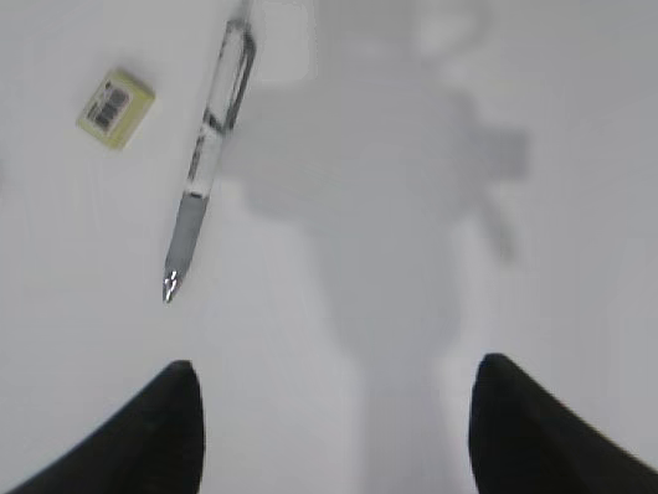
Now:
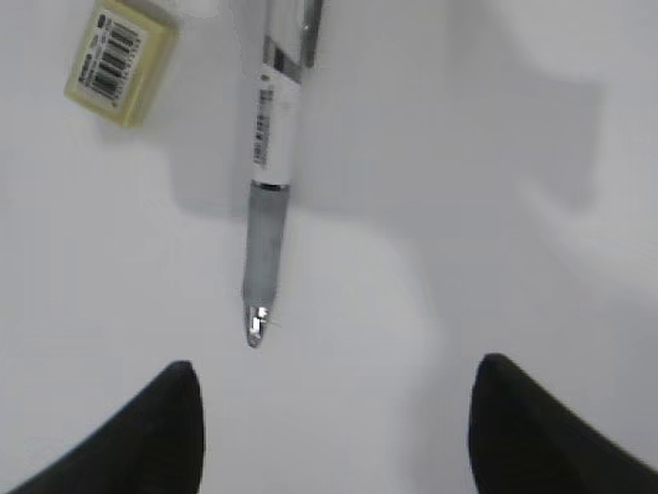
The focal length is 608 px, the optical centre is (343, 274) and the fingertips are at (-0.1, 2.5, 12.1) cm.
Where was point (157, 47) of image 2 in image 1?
[139, 104]
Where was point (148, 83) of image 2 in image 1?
[130, 124]
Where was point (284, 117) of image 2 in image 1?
[210, 154]
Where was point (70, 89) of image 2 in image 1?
[79, 121]
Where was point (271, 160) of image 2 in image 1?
[197, 180]
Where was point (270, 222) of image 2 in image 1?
[192, 218]
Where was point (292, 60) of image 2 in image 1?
[219, 122]
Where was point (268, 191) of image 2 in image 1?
[194, 198]
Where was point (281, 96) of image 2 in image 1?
[209, 141]
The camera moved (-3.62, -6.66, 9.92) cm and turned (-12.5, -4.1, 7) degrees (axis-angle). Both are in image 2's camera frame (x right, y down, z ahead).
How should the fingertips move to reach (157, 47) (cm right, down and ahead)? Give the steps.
Same point in image 1: (139, 104)
Lens distortion: small
Corrected for the turn = (139, 104) rotated by (12.5, 4.1, -7) degrees = (143, -18)
Disparity in y = -18 - 47 = -65 px
Pixels from centre = -18 - 274 = -292 px
Depth = (focal length · move down - pixels from centre · move ahead) / disparity = (608 · (-6.66) - (-292) · 9.92) / (-65) = (-4049.28 - (-2896.64)) / (-65) = -1152.64 / (-65) = 17.7 cm
Right of the camera = (x - centre x) · depth / focal length = (157 - 343) · 17.7 / 608 = -5.4 cm
Down from the camera = (y - centre y) · depth / focal length = (47 - 274) · 17.7 / 608 = -6.6 cm
From the fingertips = (right, down, depth) - fingertips = (-5.4, -6.6, 17.7) - (-0.1, 2.5, 12.1) = (-5.3, -9.1, 5.6) cm
Is that point where the fingertips would close? no
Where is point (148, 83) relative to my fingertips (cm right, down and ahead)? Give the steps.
Same point in image 1: (130, 124)
Lens distortion: small
Corrected for the turn = (130, 124) rotated by (12.5, 4.1, -7) degrees = (138, 6)
Disparity in y = 6 - 83 = -77 px
Pixels from centre = 6 - 274 = -268 px
Depth = (focal length · move down - pixels from centre · move ahead) / disparity = (608 · (-6.66) - (-268) · 9.92) / (-77) = (-4049.28 - (-2658.56)) / (-77) = -1390.72 / (-77) = 18.1 cm
Right of the camera = (x - centre x) · depth / focal length = (148 - 343) · 18.1 / 608 = -5.8 cm
Down from the camera = (y - centre y) · depth / focal length = (83 - 274) · 18.1 / 608 = -5.7 cm
From the fingertips = (right, down, depth) - fingertips = (-5.8, -5.7, 18.1) - (-0.1, 2.5, 12.1) = (-5.7, -8.2, 6.0) cm
Is that point where the fingertips would close? no
